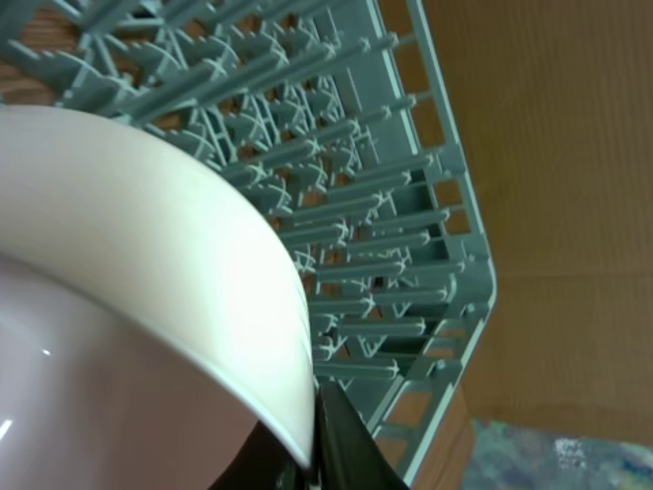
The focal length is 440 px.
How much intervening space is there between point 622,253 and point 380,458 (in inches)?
18.78

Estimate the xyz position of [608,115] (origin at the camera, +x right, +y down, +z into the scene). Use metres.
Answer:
(0.260, -0.120, 0.414)

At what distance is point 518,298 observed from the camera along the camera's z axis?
518 mm

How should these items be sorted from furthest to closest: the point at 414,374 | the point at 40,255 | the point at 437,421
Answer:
1. the point at 414,374
2. the point at 437,421
3. the point at 40,255

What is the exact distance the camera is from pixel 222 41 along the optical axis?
0.943ft

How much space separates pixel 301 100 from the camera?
0.375m

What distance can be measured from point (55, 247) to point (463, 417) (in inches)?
24.65

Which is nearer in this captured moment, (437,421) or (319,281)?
(437,421)

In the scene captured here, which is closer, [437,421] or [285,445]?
[285,445]

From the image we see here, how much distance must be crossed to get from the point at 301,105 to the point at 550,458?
553 millimetres

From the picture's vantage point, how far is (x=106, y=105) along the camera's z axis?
0.746 feet

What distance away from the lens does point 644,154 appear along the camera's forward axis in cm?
40.9

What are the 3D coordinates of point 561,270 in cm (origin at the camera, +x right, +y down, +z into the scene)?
(25.2, 2.7, 48.2)

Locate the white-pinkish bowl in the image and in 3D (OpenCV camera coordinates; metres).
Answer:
(82, 272), at (-0.032, 0.004, 0.057)

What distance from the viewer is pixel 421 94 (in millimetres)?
428

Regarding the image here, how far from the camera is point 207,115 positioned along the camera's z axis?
298 mm

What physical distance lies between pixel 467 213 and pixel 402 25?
19.1 cm

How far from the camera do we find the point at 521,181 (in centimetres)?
47.1
